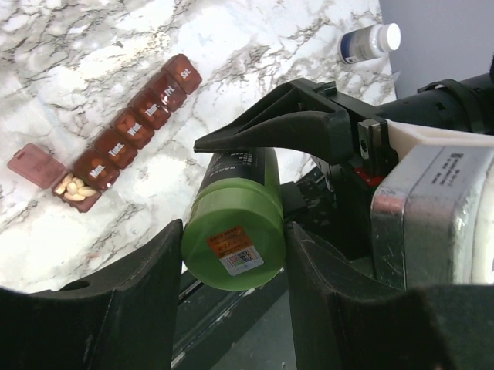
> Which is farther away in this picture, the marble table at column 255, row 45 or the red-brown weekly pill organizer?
the marble table
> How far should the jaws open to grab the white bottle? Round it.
5 cm
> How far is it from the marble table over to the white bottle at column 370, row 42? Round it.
19 cm
